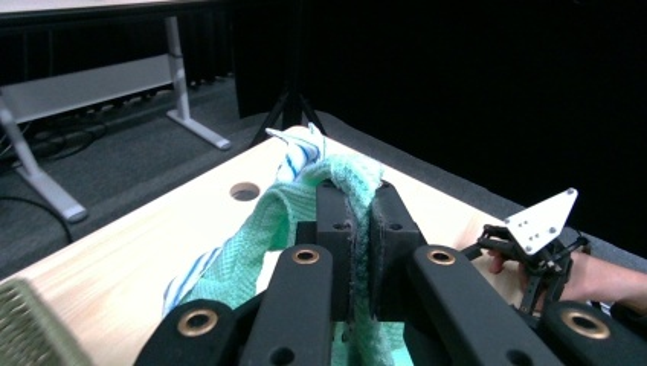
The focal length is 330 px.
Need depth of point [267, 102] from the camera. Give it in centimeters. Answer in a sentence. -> From where the picture was taken, point [267, 102] is about 181.9 centimeters away.
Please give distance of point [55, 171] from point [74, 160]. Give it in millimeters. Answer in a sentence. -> The straight-line distance between point [55, 171] and point [74, 160] is 94 millimeters.
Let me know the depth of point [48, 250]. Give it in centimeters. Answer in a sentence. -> In this image, the depth of point [48, 250] is roughly 118.2 centimeters.
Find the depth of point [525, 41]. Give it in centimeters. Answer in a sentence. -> Point [525, 41] has a depth from the camera of 113.3 centimeters.
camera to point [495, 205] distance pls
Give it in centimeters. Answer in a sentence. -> Looking through the camera, point [495, 205] is about 157.1 centimeters away.
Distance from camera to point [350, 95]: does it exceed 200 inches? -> No
